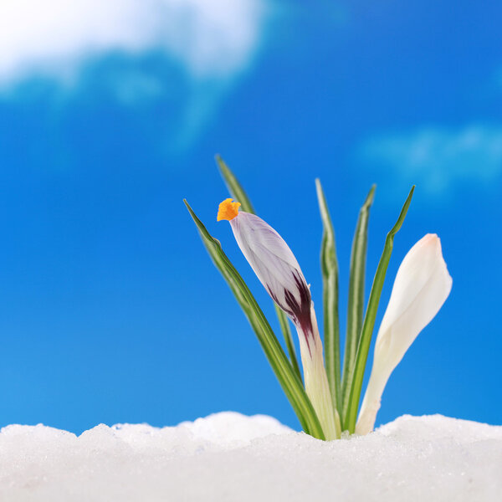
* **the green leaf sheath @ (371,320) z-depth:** 29 centimetres.
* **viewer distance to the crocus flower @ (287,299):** 28 centimetres.
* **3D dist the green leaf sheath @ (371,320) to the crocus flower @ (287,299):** 3 centimetres.
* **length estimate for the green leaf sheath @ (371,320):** 9 centimetres.
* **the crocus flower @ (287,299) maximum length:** 9 centimetres.
